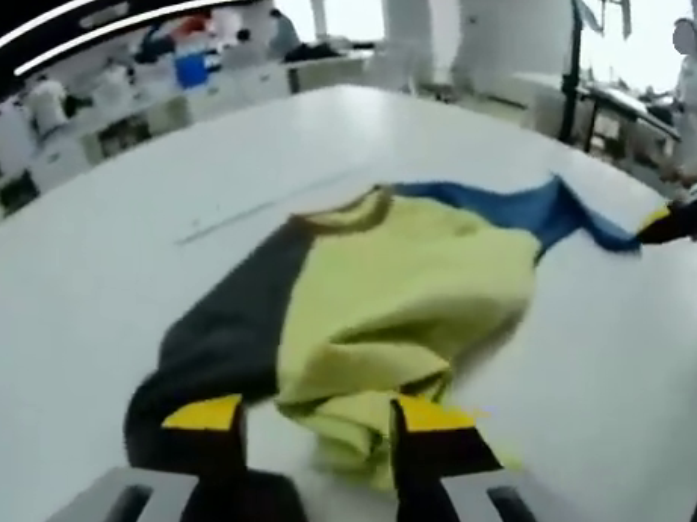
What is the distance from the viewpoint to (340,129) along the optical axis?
61.3cm

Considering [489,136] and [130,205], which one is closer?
[130,205]

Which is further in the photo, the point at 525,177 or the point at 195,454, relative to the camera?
the point at 525,177

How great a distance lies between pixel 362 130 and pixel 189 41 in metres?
5.799

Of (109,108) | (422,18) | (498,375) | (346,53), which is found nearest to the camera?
(498,375)

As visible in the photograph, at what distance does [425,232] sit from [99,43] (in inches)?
259.47

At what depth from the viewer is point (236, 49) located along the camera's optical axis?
112.28 inches

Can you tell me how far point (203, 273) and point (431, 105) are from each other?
2.440 ft

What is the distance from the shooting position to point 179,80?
5.808 feet

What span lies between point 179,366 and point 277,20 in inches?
199.54

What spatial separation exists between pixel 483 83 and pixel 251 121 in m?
4.363

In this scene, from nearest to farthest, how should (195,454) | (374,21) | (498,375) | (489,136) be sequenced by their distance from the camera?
(195,454) < (498,375) < (489,136) < (374,21)

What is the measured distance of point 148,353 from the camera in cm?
21.8

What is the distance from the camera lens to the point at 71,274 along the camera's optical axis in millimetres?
302

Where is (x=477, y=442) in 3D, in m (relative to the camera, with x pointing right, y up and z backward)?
(0.040, -0.053, -0.079)

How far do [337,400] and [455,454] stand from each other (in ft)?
0.252

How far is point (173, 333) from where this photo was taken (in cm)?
23.1

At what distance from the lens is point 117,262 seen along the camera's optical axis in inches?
12.42

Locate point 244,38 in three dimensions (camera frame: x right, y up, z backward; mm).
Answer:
(-1373, 3148, -3562)

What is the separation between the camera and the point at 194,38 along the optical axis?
420.5cm

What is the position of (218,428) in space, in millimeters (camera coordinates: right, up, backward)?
(-36, -49, -78)

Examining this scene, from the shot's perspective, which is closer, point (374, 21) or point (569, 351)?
point (569, 351)

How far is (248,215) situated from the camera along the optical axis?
371mm
